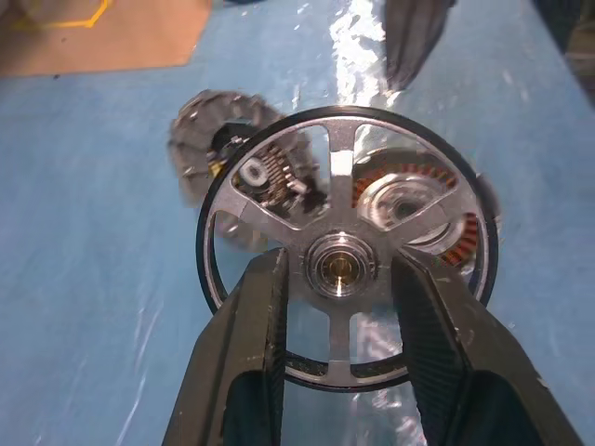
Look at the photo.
Comparing point (62, 73) with point (262, 83), the nearer to the camera is point (262, 83).
Relative to the camera, point (514, 179) sits at a depth of 24 cm.
Along the camera's viewing axis, point (519, 43) is 32 cm out.
The camera's distance to point (490, 132) comes out to 26 cm.
Point (435, 118) sits 28 cm from the camera.
The actual distance between point (435, 118) and point (62, 73) is close to 38 cm.
